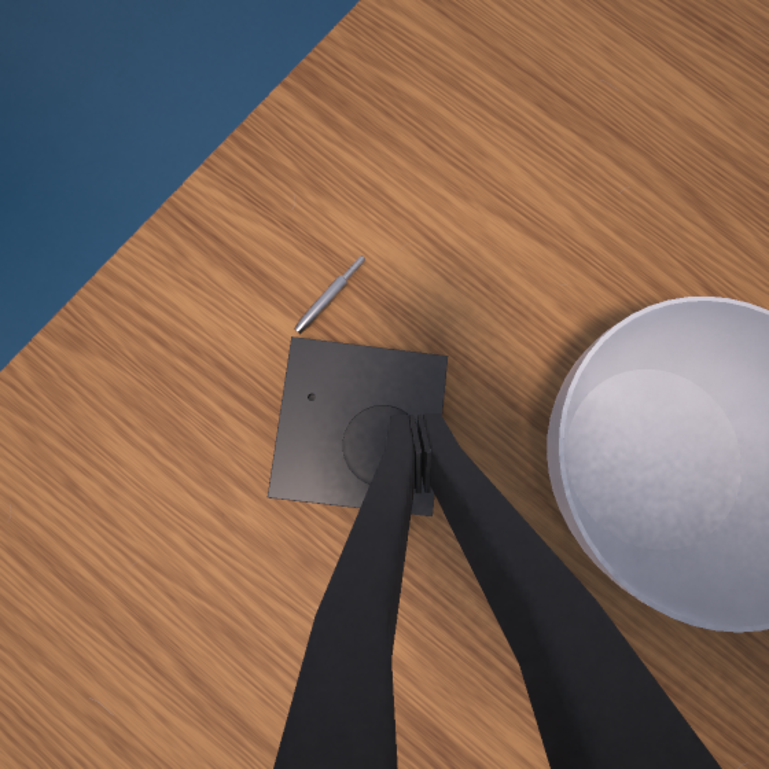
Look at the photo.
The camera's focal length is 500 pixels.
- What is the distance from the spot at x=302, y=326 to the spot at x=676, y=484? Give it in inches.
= 8.8
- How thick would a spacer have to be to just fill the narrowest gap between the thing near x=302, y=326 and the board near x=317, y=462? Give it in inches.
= 0.2
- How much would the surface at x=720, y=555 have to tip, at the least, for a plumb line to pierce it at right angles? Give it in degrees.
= 51
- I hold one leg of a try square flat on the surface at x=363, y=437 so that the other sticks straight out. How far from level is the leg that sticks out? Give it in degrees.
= 90
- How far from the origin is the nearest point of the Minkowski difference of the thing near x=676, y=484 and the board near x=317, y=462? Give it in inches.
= 2.1
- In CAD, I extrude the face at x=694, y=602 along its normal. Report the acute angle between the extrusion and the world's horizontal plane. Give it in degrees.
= 19
